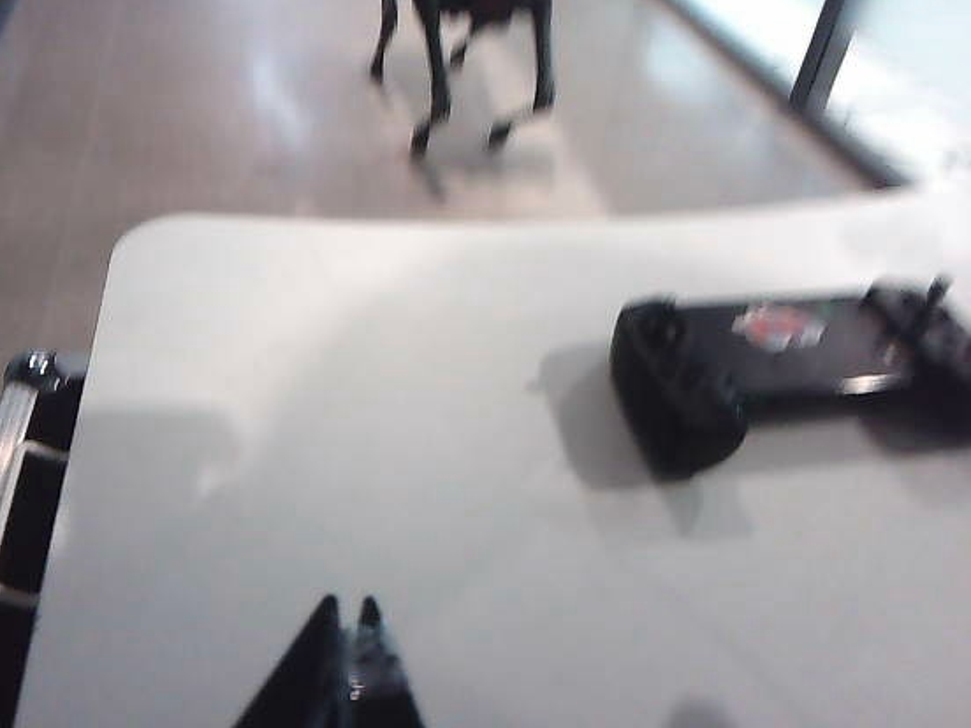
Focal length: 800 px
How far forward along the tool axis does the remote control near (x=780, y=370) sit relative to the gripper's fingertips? approx. 31.2 cm
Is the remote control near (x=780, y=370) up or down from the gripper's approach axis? down
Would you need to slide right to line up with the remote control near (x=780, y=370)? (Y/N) Y
